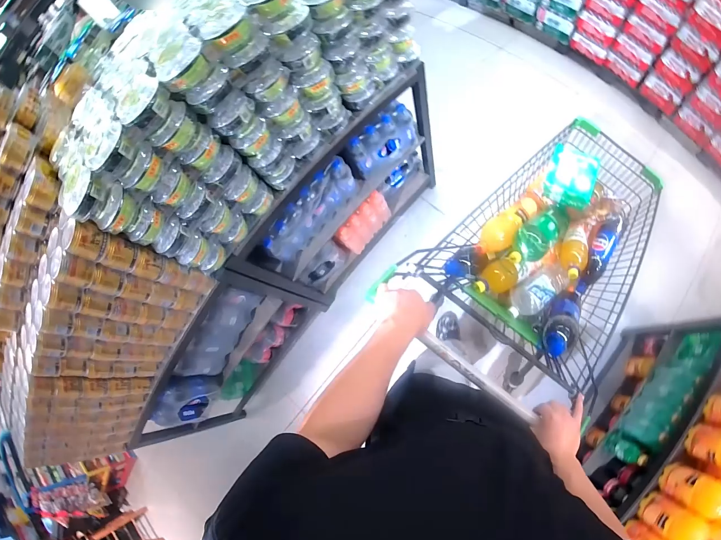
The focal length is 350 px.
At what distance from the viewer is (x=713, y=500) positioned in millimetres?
288

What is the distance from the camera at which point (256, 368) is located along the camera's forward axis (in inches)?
63.12

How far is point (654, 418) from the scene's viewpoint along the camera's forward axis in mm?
691

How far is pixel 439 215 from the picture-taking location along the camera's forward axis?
1.659m

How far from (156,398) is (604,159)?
1639mm

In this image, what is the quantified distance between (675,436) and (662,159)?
1.700 meters

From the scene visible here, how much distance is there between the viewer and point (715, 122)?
1.002 m

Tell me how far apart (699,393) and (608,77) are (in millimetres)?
1934

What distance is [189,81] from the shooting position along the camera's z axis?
0.452m

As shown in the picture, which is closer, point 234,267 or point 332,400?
point 332,400

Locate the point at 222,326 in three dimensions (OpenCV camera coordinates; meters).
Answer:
(-0.471, 0.178, 1.083)

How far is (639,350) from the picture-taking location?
1094 millimetres

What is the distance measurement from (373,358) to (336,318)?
1160 millimetres

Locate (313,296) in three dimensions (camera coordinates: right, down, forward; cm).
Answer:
(-21.3, 11.6, 153.3)

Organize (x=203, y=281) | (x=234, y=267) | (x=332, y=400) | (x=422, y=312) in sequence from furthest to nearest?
(x=234, y=267), (x=203, y=281), (x=422, y=312), (x=332, y=400)

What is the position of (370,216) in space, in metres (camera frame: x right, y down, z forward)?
(0.035, -0.213, 1.368)

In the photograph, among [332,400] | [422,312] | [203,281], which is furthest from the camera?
[203,281]

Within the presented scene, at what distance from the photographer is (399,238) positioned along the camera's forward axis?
1673mm

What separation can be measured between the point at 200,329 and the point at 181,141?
1.994 ft

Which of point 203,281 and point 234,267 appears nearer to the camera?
point 203,281

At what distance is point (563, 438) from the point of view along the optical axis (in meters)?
0.485

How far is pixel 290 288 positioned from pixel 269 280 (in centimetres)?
18.8
